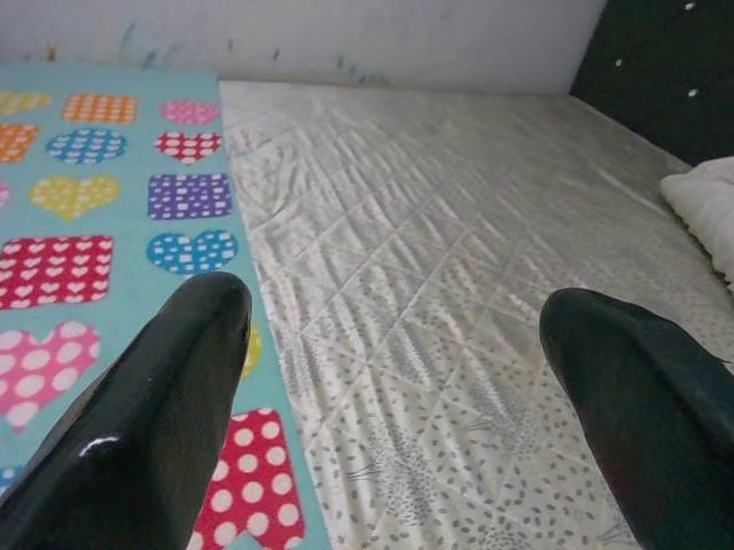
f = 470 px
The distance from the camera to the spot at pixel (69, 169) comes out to 75.0 cm.
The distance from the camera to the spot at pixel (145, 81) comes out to 104.7 cm.
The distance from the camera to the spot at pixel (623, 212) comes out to 97.5 cm.
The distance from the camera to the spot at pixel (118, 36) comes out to 106.2 cm.
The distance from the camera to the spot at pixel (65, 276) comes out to 58.2 cm.
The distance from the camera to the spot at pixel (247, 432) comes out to 46.1 cm.
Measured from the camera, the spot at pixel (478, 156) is 106.9 cm away.
